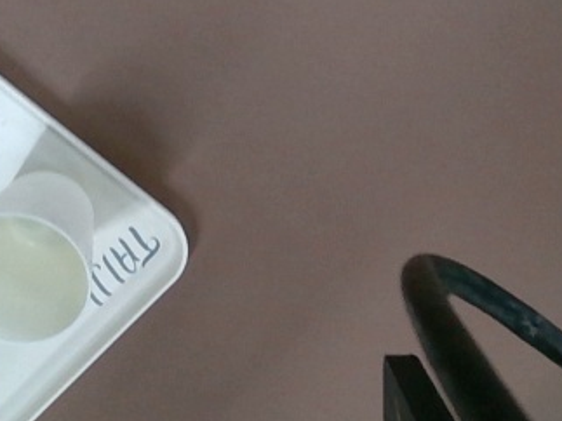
1. Q: lateral offset of the white cup located at [18, 265] from the end effector's fingertips.
4.3 inches left
2. What's the camera depth reading for the white cup located at [18, 265]?
~15.4 inches
